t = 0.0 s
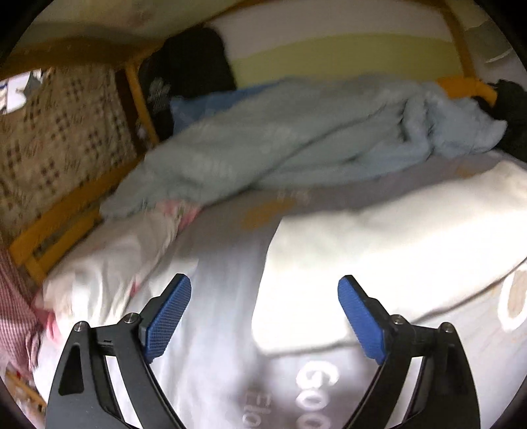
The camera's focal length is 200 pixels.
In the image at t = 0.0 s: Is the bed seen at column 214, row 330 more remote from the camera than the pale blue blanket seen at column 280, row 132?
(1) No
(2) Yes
1
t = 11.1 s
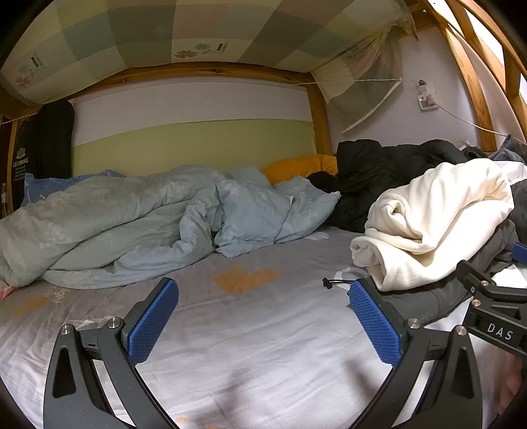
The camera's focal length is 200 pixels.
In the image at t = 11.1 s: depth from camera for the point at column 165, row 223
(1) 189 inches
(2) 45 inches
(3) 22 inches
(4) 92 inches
3
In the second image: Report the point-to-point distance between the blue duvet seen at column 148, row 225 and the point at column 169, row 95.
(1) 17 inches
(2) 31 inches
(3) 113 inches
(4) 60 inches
2
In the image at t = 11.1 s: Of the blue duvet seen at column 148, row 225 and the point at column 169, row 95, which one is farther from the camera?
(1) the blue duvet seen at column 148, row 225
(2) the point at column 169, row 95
2
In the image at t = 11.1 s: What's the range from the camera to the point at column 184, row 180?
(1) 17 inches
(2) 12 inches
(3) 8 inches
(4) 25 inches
4
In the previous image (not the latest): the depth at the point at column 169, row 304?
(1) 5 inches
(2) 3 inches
2
